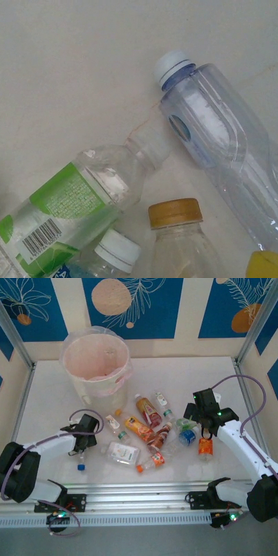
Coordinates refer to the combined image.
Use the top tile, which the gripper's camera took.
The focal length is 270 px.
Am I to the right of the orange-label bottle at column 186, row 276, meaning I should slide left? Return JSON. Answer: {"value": false}
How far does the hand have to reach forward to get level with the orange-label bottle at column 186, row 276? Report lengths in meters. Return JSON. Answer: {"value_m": 0.064}
